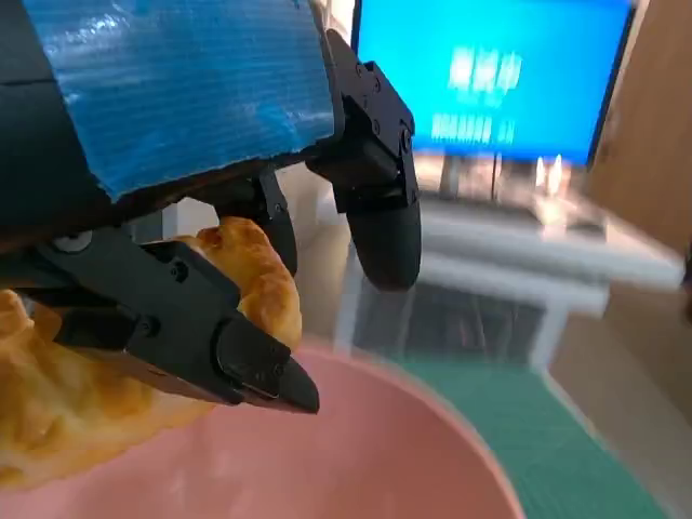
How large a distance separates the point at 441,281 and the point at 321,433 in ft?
2.398

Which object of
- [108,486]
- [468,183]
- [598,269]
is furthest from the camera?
[468,183]

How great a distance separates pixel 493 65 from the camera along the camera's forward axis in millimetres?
872

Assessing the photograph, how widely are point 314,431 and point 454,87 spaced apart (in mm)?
836

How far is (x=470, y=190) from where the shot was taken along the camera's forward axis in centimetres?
114.5

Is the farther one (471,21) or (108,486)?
(471,21)

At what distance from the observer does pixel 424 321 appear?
119.3 centimetres

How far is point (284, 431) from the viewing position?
0.802 ft

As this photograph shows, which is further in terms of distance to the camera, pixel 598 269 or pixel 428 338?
pixel 428 338

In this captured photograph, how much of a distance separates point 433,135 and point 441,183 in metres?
0.168

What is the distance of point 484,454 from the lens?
18.4 centimetres

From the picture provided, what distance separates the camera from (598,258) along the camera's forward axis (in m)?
0.822

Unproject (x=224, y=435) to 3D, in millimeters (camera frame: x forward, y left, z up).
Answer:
(239, 68, -98)

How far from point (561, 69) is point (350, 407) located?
90.5 cm

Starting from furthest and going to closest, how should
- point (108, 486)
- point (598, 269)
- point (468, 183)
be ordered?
point (468, 183) > point (598, 269) > point (108, 486)

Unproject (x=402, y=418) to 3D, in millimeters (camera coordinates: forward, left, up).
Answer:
(223, -31, -83)

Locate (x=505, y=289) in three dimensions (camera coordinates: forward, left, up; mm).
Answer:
(909, -345, -58)

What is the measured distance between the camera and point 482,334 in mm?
1163

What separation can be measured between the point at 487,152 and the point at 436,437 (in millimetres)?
841

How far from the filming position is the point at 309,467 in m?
0.240

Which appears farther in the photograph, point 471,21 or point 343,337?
point 343,337

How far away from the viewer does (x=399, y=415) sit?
225mm

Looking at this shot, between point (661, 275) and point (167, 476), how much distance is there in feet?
3.017
